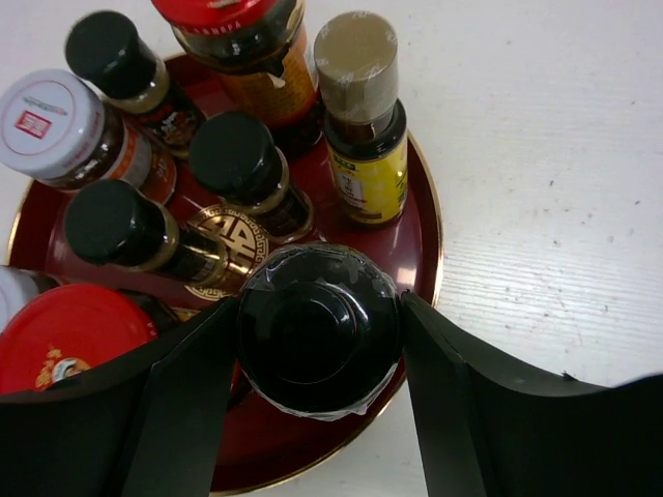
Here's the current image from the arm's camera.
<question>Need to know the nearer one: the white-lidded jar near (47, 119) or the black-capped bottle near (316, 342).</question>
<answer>the black-capped bottle</answer>
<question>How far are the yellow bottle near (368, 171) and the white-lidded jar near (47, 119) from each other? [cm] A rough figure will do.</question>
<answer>approx. 17 centimeters</answer>
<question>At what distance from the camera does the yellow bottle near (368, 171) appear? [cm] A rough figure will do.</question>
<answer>approx. 18 centimeters</answer>
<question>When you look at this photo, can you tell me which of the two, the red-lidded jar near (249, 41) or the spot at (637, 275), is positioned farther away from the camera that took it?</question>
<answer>the spot at (637, 275)</answer>
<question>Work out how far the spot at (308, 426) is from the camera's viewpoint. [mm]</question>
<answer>approx. 249 millimeters</answer>
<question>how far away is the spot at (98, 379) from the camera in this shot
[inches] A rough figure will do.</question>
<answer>approx. 3 inches</answer>
